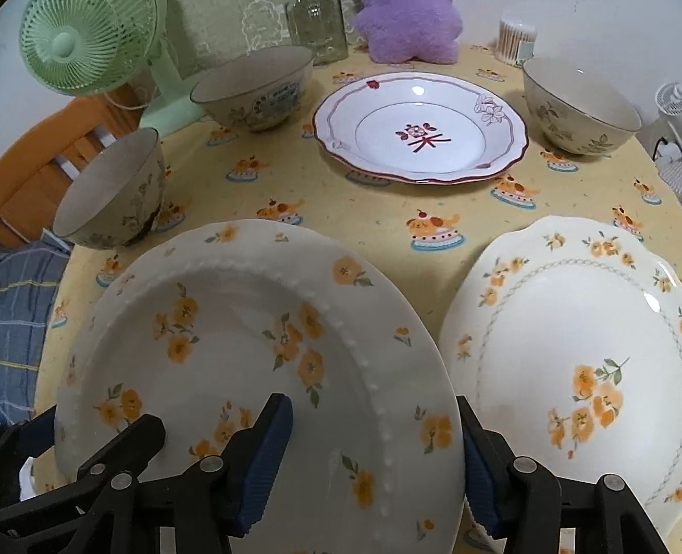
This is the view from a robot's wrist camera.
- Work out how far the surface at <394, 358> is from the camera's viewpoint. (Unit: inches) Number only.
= 3.9
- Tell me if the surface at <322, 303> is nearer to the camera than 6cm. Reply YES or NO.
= NO.
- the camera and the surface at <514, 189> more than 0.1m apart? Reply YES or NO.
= YES.
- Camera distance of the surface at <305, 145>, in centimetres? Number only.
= 28.6
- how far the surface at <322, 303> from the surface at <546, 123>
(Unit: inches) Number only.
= 10.4
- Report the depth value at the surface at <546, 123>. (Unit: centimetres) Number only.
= 22.1
